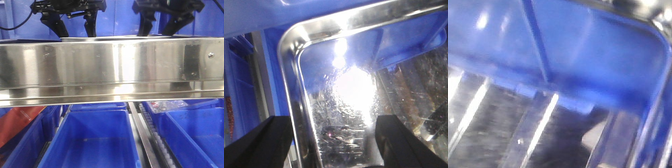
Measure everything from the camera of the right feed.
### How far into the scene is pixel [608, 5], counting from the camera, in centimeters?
19.4 cm

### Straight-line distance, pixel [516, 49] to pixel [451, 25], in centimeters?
5.7 cm

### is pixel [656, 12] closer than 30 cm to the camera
yes

